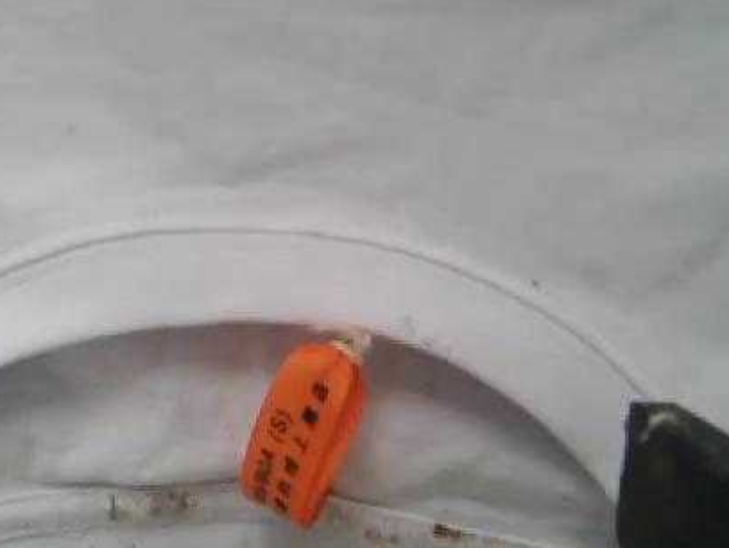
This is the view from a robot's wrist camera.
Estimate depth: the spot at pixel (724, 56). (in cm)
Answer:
16.2 centimeters.
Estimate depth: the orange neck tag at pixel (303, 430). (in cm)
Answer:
15.4 centimeters.
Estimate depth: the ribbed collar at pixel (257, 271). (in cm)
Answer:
16.4 centimeters.
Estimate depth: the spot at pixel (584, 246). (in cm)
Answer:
17.0 centimeters.
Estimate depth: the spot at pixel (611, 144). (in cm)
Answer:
16.6 centimeters.
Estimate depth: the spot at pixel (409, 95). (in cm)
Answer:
16.4 centimeters.
